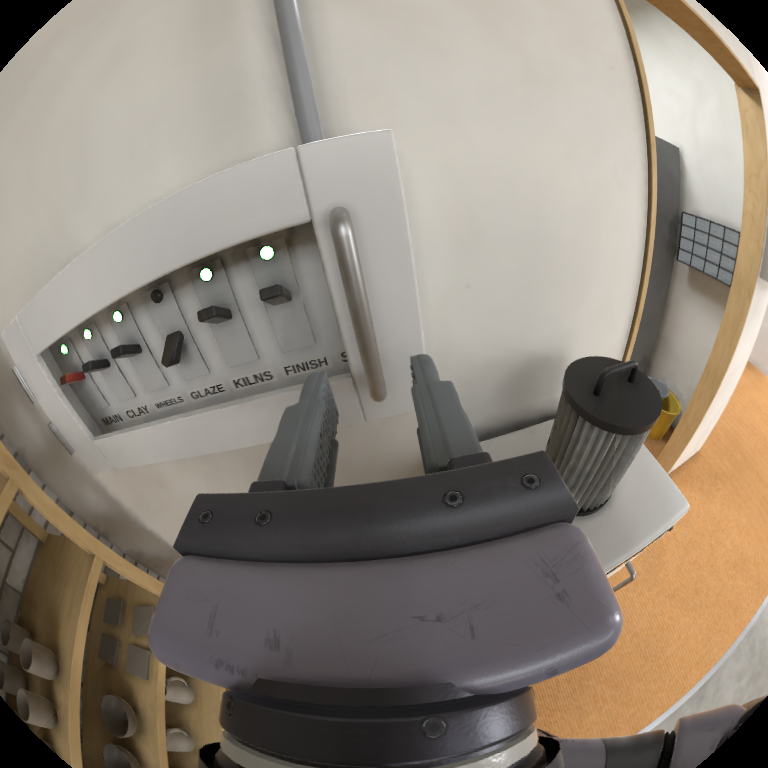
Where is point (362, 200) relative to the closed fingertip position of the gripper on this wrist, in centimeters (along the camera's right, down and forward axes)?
(-0.9, -13.2, 3.2)

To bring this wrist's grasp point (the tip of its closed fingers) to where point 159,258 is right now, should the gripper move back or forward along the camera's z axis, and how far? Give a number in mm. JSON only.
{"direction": "forward", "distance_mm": 22}

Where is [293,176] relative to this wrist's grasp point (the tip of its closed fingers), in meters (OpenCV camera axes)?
(-0.057, -0.146, 0.013)

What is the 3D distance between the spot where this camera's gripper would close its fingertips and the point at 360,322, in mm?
57

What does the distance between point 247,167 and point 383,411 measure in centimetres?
25.0

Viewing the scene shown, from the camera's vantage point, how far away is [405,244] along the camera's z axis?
20.9 cm

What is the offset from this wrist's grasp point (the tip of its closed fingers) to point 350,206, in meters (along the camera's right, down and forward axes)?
(-0.018, -0.128, 0.033)

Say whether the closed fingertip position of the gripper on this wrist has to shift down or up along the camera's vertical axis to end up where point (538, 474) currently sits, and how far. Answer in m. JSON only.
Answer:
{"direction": "down", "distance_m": 0.019}

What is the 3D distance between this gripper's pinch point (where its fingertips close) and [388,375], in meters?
0.123

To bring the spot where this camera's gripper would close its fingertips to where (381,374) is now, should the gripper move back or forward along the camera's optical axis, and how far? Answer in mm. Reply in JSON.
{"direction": "forward", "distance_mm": 67}

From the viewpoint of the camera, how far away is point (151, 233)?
0.533 ft

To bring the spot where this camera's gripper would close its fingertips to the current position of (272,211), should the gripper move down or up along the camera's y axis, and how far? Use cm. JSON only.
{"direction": "up", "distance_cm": 12.5}

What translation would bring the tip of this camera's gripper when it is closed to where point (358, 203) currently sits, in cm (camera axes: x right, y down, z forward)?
(-1.2, -13.0, 3.2)

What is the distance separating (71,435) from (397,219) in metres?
0.493

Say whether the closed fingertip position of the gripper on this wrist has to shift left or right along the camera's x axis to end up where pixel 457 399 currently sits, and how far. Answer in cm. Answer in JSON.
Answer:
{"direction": "right", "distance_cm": 3.3}

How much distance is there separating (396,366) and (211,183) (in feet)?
0.722

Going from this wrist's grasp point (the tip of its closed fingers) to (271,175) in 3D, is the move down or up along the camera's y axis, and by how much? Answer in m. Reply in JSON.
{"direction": "up", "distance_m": 0.147}

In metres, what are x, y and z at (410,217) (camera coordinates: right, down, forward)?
(0.032, -0.198, 0.316)

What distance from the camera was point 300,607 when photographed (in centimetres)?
4.1

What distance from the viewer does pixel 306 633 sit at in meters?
0.036
